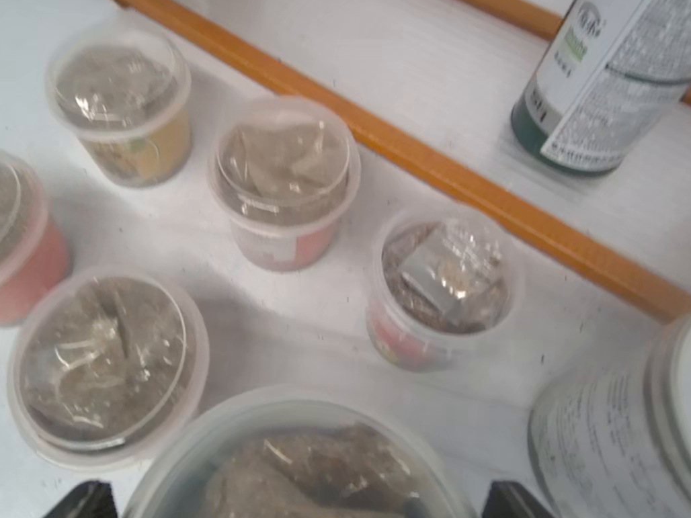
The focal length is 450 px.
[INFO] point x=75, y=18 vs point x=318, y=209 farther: Point x=75, y=18.
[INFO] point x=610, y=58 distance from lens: 24.0cm.
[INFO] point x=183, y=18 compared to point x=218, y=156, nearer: Point x=218, y=156.
